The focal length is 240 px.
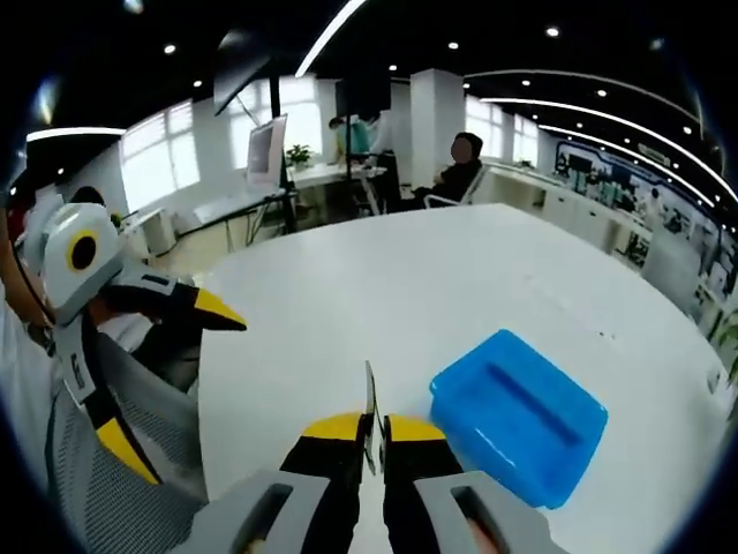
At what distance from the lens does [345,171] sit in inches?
73.90

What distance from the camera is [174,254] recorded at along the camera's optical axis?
2.777m

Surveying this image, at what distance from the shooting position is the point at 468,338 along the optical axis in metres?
0.307

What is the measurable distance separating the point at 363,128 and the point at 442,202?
0.816m

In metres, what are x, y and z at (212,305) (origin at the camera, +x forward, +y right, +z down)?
(0.158, -0.122, 0.009)

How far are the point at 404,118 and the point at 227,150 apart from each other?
3207mm

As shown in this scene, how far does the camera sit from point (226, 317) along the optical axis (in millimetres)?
162

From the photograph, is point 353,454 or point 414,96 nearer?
point 353,454

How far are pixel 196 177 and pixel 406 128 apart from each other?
3.888m

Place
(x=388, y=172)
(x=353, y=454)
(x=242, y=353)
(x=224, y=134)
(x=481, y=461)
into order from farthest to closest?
(x=224, y=134)
(x=388, y=172)
(x=242, y=353)
(x=481, y=461)
(x=353, y=454)

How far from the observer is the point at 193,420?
8.03 inches

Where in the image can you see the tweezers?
(369,397)

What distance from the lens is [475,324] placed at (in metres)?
0.329

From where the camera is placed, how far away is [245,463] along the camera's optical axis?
17.2 centimetres

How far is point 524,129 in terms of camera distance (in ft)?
13.154

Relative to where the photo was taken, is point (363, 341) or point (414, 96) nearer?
point (363, 341)

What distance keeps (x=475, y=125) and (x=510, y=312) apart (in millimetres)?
5416

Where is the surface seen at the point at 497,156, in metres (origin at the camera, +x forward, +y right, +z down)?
(4.343, 2.829, -3.109)
